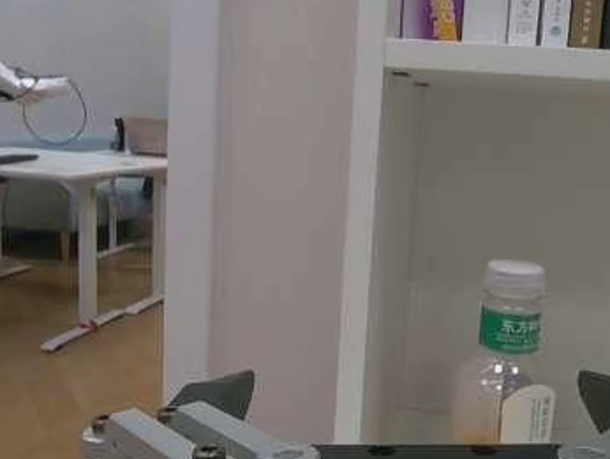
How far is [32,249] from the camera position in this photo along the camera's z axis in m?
4.53

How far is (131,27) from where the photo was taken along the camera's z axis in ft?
18.80

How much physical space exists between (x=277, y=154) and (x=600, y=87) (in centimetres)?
34.5

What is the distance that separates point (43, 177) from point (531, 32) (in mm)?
2828

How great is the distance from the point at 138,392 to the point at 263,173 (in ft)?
6.63

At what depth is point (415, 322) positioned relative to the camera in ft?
2.27

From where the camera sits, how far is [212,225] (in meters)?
0.73

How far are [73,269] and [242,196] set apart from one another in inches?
146.76

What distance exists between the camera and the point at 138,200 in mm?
4939

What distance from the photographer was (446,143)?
657 mm

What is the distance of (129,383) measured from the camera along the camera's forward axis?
103.60 inches

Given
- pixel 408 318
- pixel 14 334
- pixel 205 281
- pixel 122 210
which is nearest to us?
pixel 408 318

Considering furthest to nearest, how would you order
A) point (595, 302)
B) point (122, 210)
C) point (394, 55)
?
point (122, 210), point (595, 302), point (394, 55)

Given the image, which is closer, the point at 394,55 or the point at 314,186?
the point at 394,55

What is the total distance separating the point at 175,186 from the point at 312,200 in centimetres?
14.4

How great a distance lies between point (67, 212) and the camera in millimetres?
4281

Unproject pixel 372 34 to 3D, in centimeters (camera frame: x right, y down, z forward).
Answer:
(4.2, -12.0, 42.5)

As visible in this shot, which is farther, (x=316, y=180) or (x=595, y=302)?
(x=316, y=180)

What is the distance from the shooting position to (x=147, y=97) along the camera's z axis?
593.8 centimetres

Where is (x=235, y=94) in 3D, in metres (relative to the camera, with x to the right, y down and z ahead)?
(-0.070, -0.138, 0.717)

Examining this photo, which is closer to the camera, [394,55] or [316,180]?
[394,55]

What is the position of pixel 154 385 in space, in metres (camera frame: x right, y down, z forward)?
(-0.543, 0.567, 2.599)

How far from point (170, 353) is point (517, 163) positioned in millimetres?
417
